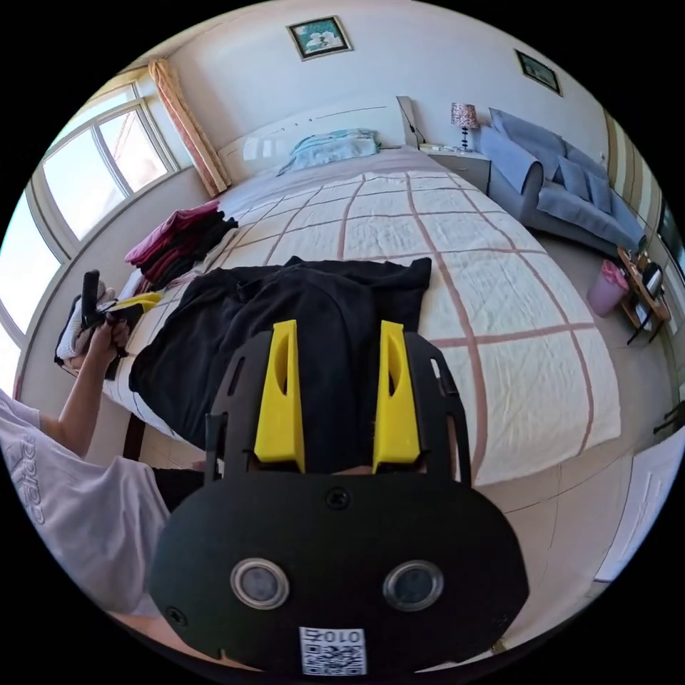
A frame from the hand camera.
Q: Has the spot at (343,513) got more than 3 in of space between it and the camera?
A) Yes
B) No
A: B
Q: If I drew a straight line from the spot at (343,513) to the spot at (247,204), how long would it be?
A) 52 in
B) 84 in
A: A
Q: Depth check: which is nearer the camera, the spot at (239,341) or the spot at (457,340)?
A) the spot at (457,340)
B) the spot at (239,341)
A: A
Q: Need to know the nearer one: the spot at (490,464) or the spot at (294,214).
A) the spot at (490,464)
B) the spot at (294,214)
A: A
